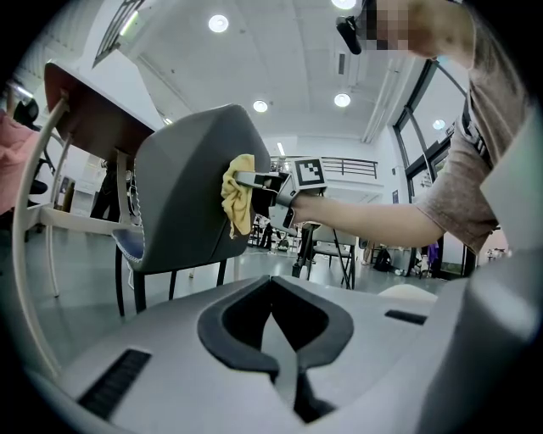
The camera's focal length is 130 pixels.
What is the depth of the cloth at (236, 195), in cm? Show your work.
Real size ~ 7.0 cm
Edge pixels: (221, 195), (251, 196)
Apparent size = sqrt((251 - 221)**2 + (196 - 195)**2) = 30 px
Depth = focal length * real size / apparent size = 130 * 7.0 / 30 = 30.3 cm
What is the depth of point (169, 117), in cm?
498.2
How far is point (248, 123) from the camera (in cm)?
29.5
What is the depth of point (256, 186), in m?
0.25
